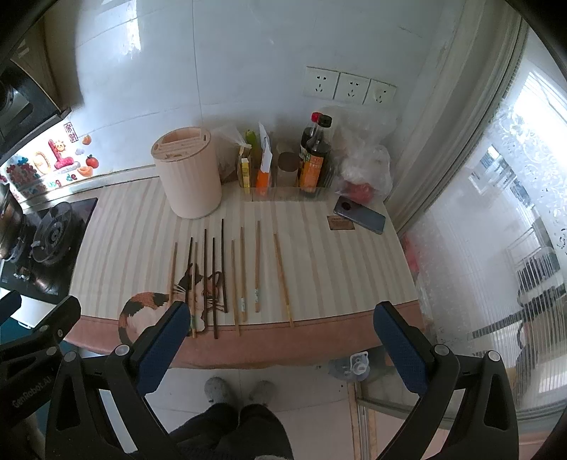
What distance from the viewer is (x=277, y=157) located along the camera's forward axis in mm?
585

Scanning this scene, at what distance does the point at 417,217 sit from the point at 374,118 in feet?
1.16

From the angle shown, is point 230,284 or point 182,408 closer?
point 230,284

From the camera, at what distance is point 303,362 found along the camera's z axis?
438 millimetres

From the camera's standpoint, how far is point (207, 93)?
1.520 feet

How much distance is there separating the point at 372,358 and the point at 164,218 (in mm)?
985

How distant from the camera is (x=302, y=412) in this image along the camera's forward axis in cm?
87.5

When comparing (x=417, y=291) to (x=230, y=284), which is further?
(x=417, y=291)

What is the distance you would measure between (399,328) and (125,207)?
0.78 meters

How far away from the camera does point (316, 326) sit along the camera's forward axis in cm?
45.3

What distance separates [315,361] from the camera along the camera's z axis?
1.459 feet

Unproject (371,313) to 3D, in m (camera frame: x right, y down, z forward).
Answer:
(0.219, 0.182, 0.478)

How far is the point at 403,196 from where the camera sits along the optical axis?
633mm

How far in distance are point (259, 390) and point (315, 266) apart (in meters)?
0.80

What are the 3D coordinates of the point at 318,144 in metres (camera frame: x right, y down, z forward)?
(0.093, -0.239, 0.509)

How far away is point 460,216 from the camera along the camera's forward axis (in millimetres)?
453

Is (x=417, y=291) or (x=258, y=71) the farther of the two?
(x=417, y=291)

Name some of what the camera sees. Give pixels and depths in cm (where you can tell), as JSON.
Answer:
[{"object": "beige round utensil holder", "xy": [187, 173], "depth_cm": 45.0}, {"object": "window", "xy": [513, 212]}, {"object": "phone", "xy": [360, 214], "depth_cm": 62.2}, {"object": "plastic bag", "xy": [365, 166], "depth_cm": 52.5}]
